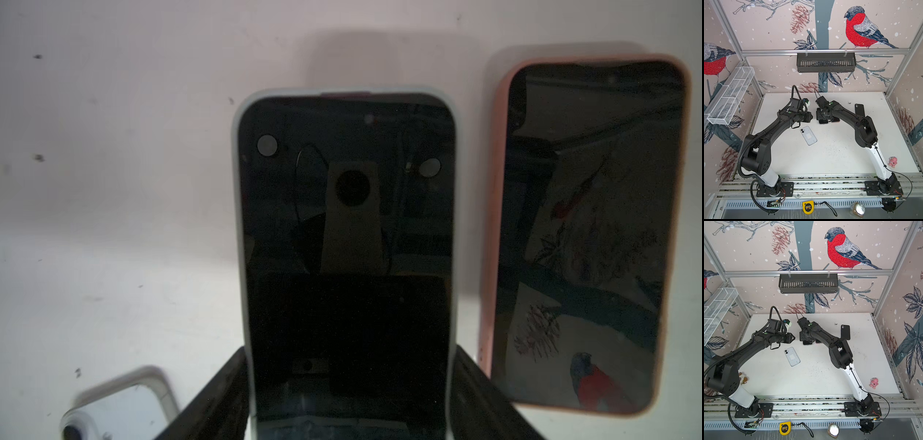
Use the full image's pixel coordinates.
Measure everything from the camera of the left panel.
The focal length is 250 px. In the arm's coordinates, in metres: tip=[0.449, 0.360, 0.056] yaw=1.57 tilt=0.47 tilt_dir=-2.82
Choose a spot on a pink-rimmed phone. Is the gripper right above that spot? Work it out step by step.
Pink-rimmed phone: pixel (585, 236)
Where the gripper would land: (347, 357)
Offset right in the image ≈ 0.103 m
Offset up in the image ≈ 0.041 m
Image right, in the arm's axes = (cos(yaw), sin(yaw)) = (cos(1.57), sin(1.57)) = (0.001, 1.000)
Image up, in the arm's axes = (-sin(yaw), cos(yaw)) = (-1.000, 0.001)
Move = offset right × image right + offset up × image up = 0.103 × (0.001, 1.000) + 0.041 × (-1.000, 0.001) = (-0.041, 0.103) m
Target = tip + move = (0.449, 0.360) + (-0.041, 0.103) = (0.408, 0.463) m
Distance to move = √((-0.041)² + 0.103²) = 0.111 m
Lined up (within 0.02 m)? 0.111 ≥ 0.02, so no
